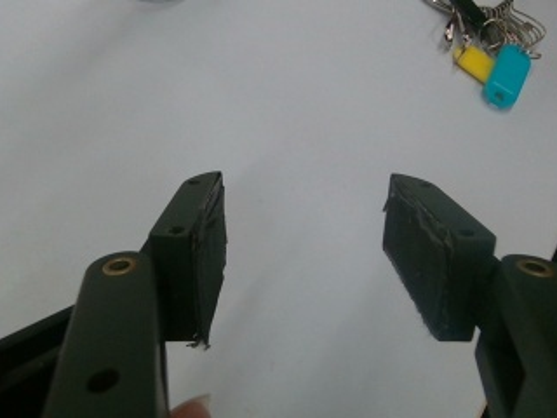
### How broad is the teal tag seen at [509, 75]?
~2.0 centimetres

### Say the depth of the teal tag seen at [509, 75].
~23.0 centimetres

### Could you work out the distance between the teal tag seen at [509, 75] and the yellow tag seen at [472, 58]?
~2.4 centimetres

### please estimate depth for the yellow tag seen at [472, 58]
~23.7 centimetres

